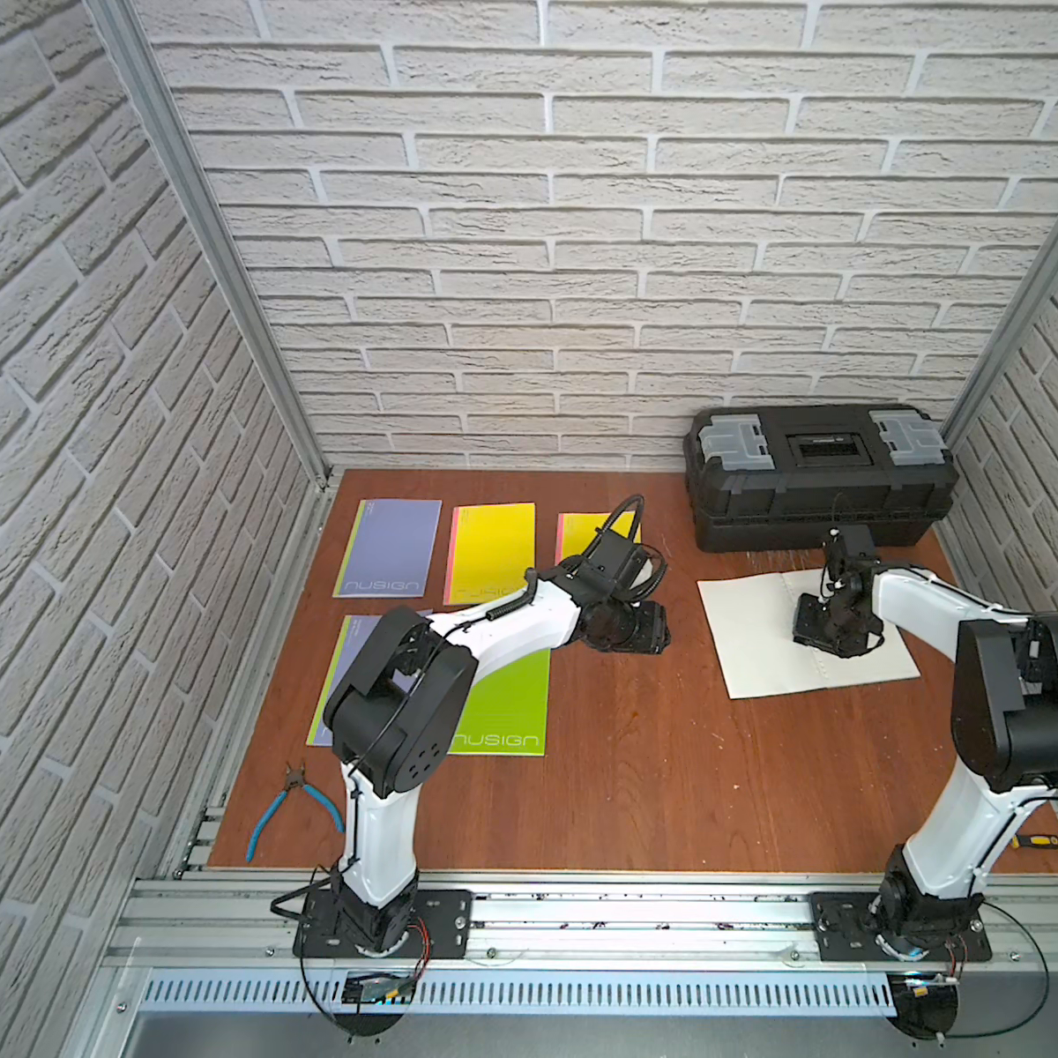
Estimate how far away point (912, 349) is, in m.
1.065
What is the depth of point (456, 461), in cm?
126.0
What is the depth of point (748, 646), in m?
0.987
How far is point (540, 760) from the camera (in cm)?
88.4
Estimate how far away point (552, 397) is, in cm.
114.6
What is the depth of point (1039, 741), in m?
0.501
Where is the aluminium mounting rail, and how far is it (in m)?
(1039, 925), 0.772 m
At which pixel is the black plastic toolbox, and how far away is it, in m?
(777, 476), 0.990 m
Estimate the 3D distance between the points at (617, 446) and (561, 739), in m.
0.571
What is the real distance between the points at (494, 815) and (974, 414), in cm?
103.0
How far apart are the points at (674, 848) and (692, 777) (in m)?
0.094
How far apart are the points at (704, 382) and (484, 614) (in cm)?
69.8
